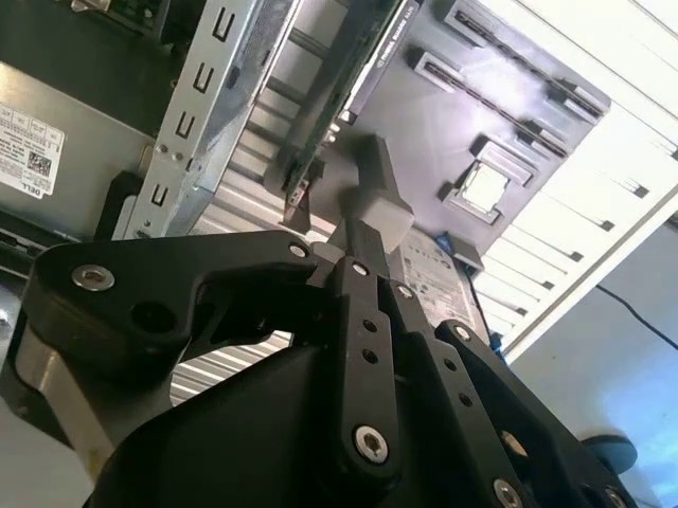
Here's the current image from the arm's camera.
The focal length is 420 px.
> I'm trying to tell which is farther from the camera, the surface at (182, 163) or the surface at (354, 115).
The surface at (354, 115)
> What is the distance between the camera and the surface at (473, 182)? Measure in inches.
14.0 in
> The surface at (465, 54) and the surface at (354, 115): distance? Measure in inches.
4.4 in
> Say how far the surface at (537, 259) is from the surface at (182, 163). Measure in inches.
14.0 in
> Any idea how far the surface at (310, 477) is from the surface at (541, 347)? Measure in inches.
65.7 in
